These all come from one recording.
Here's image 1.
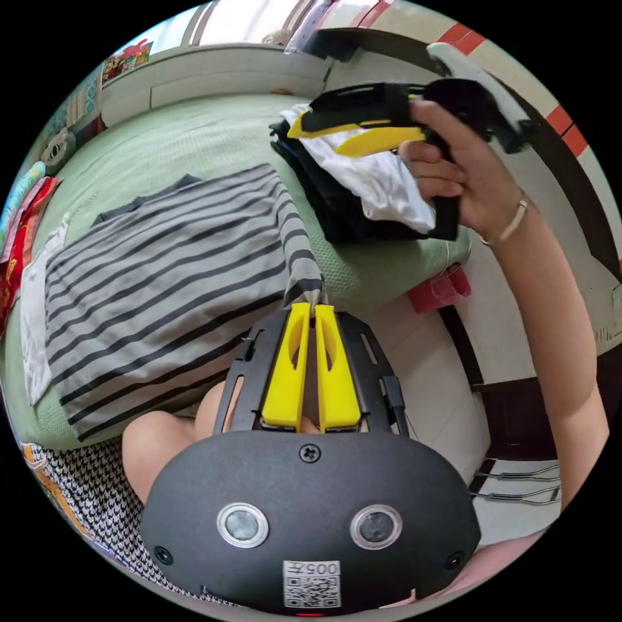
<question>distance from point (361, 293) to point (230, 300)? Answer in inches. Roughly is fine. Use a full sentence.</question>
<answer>Going straight from point (361, 293) to point (230, 300) covers 10 in.</answer>
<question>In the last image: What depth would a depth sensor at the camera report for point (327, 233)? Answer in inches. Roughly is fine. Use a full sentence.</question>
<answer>Point (327, 233) is at a depth of 13 in.</answer>
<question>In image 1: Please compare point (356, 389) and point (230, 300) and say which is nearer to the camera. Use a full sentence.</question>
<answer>In the comparison between point (356, 389) and point (230, 300), the closer to the camera is point (356, 389).</answer>
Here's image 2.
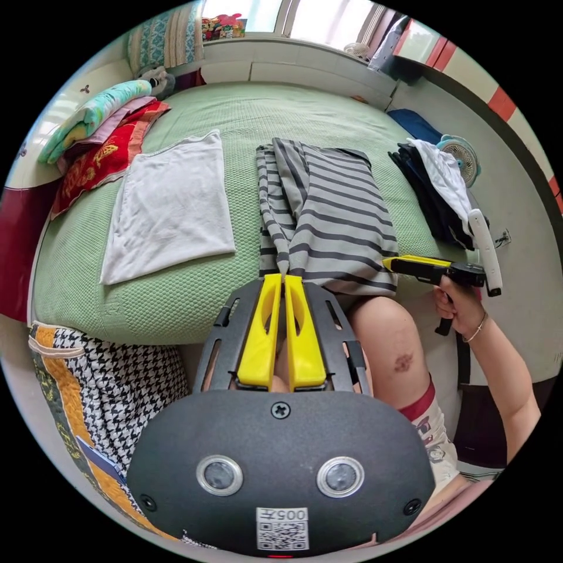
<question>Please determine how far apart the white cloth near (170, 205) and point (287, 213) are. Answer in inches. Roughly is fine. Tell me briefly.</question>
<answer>Straight-line distance, the white cloth near (170, 205) to point (287, 213): 10 in.</answer>
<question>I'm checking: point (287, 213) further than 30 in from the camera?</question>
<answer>No.</answer>
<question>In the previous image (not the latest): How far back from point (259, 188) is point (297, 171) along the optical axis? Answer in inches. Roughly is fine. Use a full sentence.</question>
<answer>Seen from the camera, point (297, 171) lies further off than point (259, 188) by about 2 in.</answer>
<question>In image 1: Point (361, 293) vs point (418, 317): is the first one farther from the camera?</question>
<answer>No.</answer>
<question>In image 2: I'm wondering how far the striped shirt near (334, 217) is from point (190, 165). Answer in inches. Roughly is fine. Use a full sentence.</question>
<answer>The distance separating point (190, 165) and the striped shirt near (334, 217) is roughly 15 in.</answer>
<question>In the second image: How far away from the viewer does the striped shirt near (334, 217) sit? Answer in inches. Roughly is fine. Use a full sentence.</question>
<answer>The striped shirt near (334, 217) is at a depth of 12 in.</answer>
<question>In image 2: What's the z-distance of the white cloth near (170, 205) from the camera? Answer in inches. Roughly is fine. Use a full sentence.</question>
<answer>From where the picture was taken, the white cloth near (170, 205) is about 11 in away.</answer>
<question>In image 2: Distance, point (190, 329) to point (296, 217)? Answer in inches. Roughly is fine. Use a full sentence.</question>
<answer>Point (190, 329) and point (296, 217) are 12 in apart.</answer>
